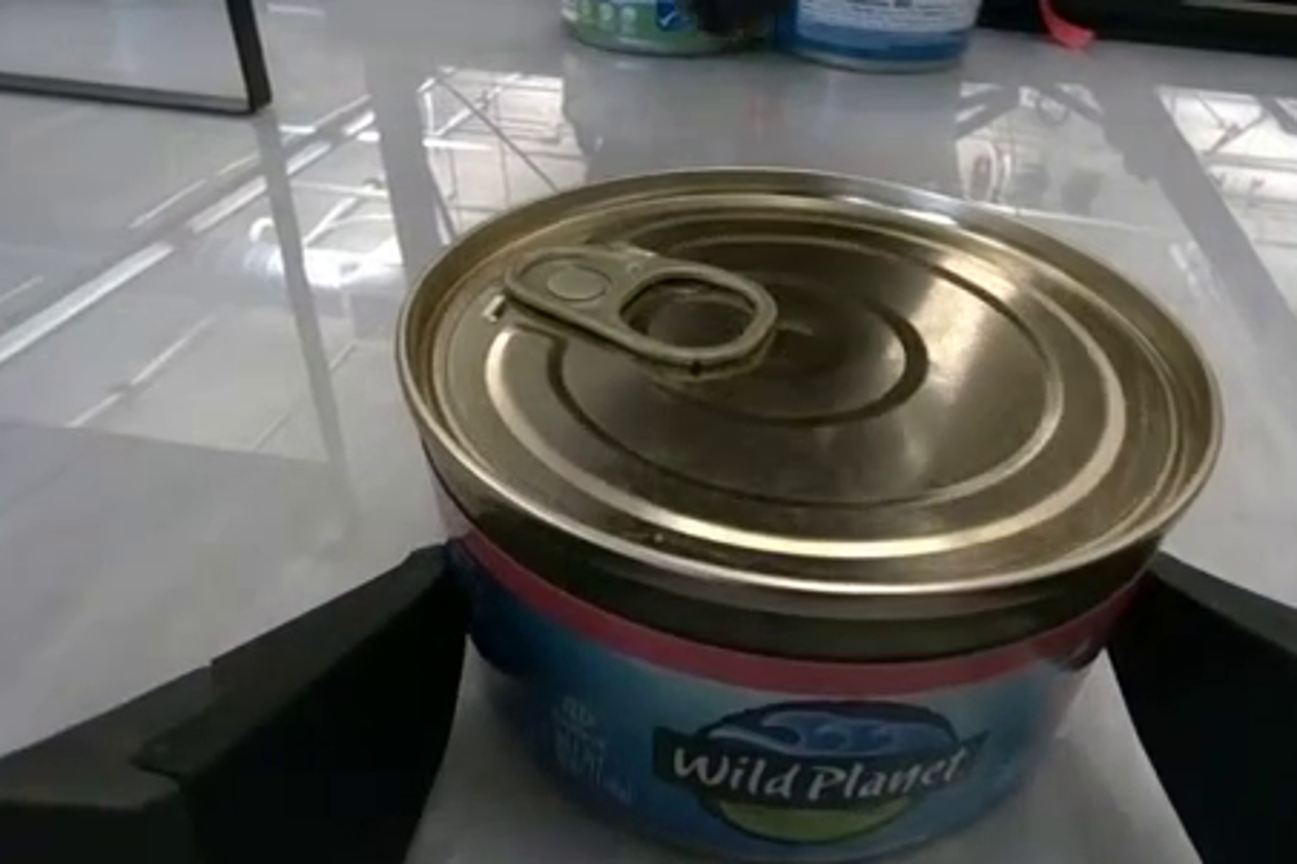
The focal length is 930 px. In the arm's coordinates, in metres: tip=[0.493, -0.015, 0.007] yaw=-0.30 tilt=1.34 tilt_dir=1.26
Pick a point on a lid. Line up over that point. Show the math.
Lid: pixel (784, 374)
Spot straight below the gripper: (791, 589)
Gap right in the image ~ -0.004 m
Gap up in the image ~ 0.005 m
Image right, in the arm's axes = (cos(yaw), sin(yaw)) = (cos(-0.30), sin(-0.30)) = (0.955, -0.296)
Image up, in the arm's axes = (-sin(yaw), cos(yaw)) = (0.296, 0.955)
Move = gap right * image right + gap up * image up = -0.004 * (0.955, -0.296) + 0.005 * (0.296, 0.955) = (-0.002, 0.006) m
Goal = tip + move = (0.493, -0.015) + (-0.002, 0.006) = (0.491, -0.009) m
Length of the move = sqrt((-0.002)**2 + 0.006**2) = 0.006 m
Lined up before moving (within 0.02 m)? 0.006 < 0.02, so yes
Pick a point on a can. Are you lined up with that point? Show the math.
Can: pixel (822, 420)
Spot straight below the gripper: (791, 589)
Gap right in the image ~ 0.000 m
Gap up in the image ~ -0.002 m
Image right, in the arm's axes = (cos(yaw), sin(yaw)) = (cos(-0.30), sin(-0.30)) = (0.955, -0.296)
Image up, in the arm's axes = (-sin(yaw), cos(yaw)) = (0.296, 0.955)
Move = gap right * image right + gap up * image up = 0.000 * (0.955, -0.296) + (-0.002) * (0.296, 0.955) = (-0.001, -0.002) m
Goal = tip + move = (0.493, -0.015) + (-0.001, -0.002) = (0.492, -0.017) m
Length of the move = sqrt((-0.001)**2 + (-0.002)**2) = 0.002 m
Lined up (within 0.02 m)? 0.002 < 0.02, so yes
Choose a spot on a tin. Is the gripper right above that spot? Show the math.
Tin: pixel (885, 15)
Spot straight below the gripper: (791, 589)
Gap right in the image ~ 0.053 m
Gap up in the image ~ 0.291 m
Image right, in the arm's axes = (cos(yaw), sin(yaw)) = (cos(-0.30), sin(-0.30)) = (0.955, -0.296)
Image up, in the arm's axes = (-sin(yaw), cos(yaw)) = (0.296, 0.955)
Move = gap right * image right + gap up * image up = 0.053 * (0.955, -0.296) + 0.291 * (0.296, 0.955) = (0.137, 0.262) m
Goal = tip + move = (0.493, -0.015) + (0.137, 0.262) = (0.630, 0.247) m
Length of the move = sqrt(0.137**2 + 0.262**2) = 0.296 m
Lined up (within 0.02 m)? 0.296 >= 0.02, so no
